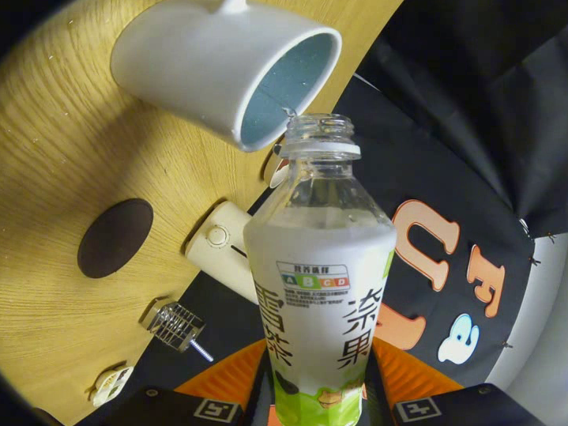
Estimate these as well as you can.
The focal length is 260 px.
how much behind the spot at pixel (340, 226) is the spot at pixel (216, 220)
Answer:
0.336 m.
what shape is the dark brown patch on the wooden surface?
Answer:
Oval
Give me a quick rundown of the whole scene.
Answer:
A gripper with orange and black fingers holds a clear-necked bottle with a white and green label, its open mouth at the rim of a pale mug. The mug is on a light wood surface with a dark oval patch, a cream-coloured object and a wire whisk-like item nearby. Beyond that is a black surface with orange and light blue letter shapes.
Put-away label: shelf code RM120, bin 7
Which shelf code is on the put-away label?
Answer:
RM120
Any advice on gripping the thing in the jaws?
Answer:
Hold gently, don't squeeze it
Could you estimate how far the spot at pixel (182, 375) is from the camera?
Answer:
0.524 m.
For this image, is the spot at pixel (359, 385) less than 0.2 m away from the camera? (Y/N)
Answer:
Y.
